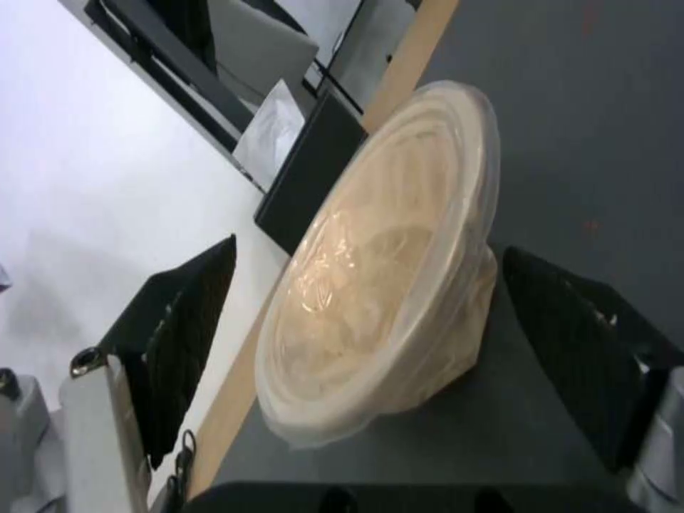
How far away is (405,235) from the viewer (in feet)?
0.676

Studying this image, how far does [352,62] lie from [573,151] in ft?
8.805

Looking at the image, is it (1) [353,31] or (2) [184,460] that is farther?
(1) [353,31]

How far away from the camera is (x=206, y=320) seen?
108 mm

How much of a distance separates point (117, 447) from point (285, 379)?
0.120 metres

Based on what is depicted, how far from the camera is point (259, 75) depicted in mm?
1688

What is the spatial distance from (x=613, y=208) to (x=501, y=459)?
9.3cm

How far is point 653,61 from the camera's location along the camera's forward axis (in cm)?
16.2

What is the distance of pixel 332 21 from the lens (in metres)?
2.483

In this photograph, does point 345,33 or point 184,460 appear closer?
point 184,460

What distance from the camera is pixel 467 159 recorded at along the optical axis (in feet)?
0.382

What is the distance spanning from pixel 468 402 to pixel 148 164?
62.6 centimetres

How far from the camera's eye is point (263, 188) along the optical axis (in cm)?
55.8

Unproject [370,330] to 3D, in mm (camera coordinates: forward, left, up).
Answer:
(198, -16, -30)

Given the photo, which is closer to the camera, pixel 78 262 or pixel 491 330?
pixel 491 330

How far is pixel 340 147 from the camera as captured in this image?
1.760ft

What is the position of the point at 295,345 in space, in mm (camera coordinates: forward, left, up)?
(214, 28, -40)

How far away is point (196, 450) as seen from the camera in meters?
0.595

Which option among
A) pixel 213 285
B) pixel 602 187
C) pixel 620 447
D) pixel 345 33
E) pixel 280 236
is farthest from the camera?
pixel 345 33

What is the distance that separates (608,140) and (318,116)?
413 millimetres

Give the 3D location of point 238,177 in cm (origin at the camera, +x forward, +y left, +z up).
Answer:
(64.7, 19.3, 11.7)

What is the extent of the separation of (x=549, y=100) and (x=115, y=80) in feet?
2.151

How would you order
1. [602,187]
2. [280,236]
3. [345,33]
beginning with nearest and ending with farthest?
[602,187] → [280,236] → [345,33]
